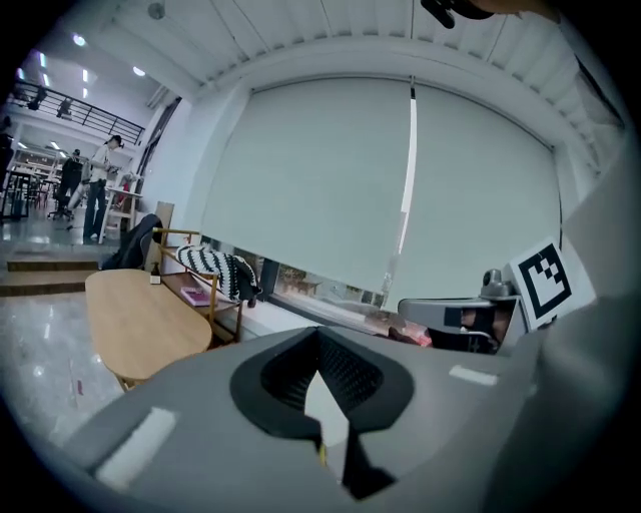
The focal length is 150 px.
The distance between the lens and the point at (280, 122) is 1078 mm.
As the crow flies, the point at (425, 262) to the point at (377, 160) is 697 mm.
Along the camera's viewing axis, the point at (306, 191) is 987 mm out.
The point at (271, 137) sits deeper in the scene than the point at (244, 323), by 214 mm.
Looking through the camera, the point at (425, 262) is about 752 mm away.
